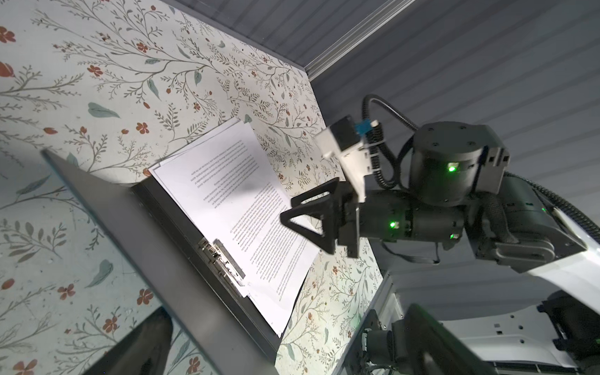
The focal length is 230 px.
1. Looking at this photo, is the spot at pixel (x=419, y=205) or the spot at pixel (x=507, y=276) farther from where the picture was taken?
the spot at pixel (x=507, y=276)
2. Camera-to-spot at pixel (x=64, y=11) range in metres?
0.273 m
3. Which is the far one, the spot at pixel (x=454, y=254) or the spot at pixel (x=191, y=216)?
the spot at pixel (x=454, y=254)
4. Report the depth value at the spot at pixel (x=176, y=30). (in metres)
0.408 m
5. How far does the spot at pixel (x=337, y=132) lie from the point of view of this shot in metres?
0.269 m
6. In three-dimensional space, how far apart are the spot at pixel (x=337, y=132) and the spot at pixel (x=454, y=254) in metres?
0.661 m
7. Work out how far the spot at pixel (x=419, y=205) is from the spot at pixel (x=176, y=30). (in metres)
0.475 m
